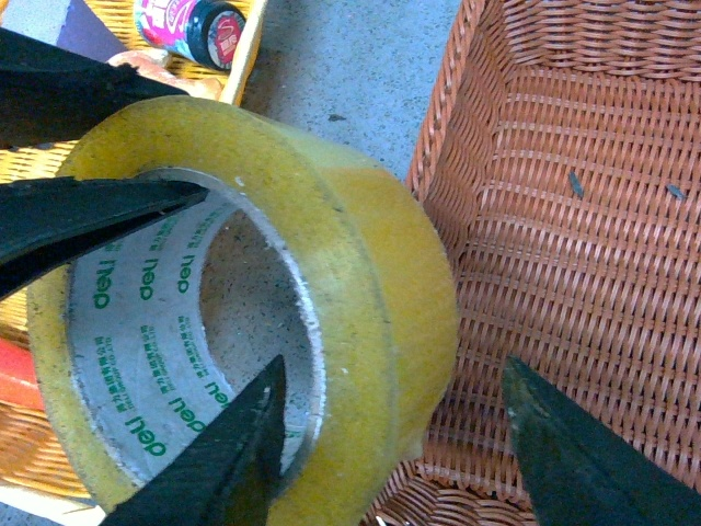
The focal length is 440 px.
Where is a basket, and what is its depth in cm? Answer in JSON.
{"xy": [555, 88], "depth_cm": 28.8}
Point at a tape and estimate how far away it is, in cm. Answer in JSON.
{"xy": [310, 260], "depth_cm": 8.3}
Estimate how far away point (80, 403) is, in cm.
11.9
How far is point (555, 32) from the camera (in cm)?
28.0
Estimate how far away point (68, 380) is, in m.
0.12
